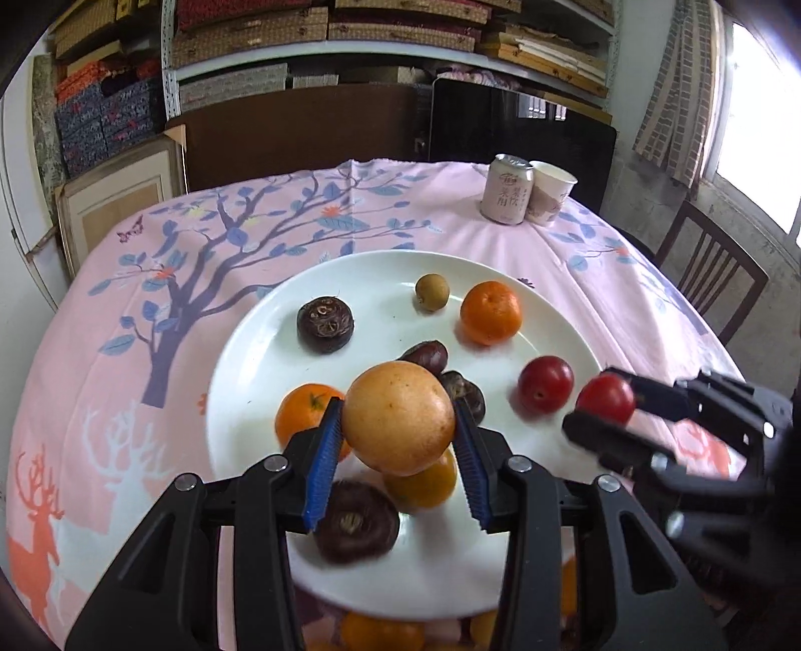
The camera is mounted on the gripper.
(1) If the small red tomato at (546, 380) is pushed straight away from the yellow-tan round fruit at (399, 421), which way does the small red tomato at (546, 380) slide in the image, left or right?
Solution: right
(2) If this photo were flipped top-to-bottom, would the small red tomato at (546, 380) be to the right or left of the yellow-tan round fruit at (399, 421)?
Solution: right
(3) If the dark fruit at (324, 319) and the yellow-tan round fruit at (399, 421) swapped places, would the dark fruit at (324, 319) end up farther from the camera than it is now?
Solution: no
